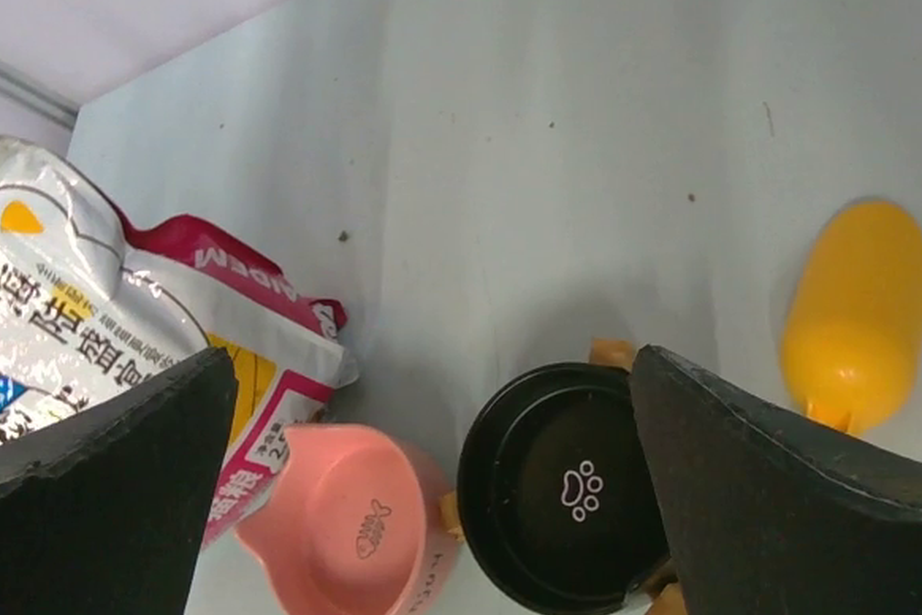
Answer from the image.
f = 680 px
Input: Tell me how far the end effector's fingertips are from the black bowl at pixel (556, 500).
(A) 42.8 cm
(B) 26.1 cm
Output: (B) 26.1 cm
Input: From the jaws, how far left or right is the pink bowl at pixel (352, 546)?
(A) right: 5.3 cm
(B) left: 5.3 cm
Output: (B) left: 5.3 cm
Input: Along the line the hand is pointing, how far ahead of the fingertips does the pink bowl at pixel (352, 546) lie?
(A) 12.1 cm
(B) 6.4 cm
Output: (B) 6.4 cm
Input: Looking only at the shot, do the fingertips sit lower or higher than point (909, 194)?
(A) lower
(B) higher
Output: (A) lower
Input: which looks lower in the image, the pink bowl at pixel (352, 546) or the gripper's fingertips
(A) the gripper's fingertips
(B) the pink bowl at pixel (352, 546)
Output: (B) the pink bowl at pixel (352, 546)
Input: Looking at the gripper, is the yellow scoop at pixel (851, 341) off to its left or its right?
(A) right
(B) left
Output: (A) right
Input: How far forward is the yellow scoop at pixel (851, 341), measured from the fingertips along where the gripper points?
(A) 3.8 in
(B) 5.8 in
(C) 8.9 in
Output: (A) 3.8 in
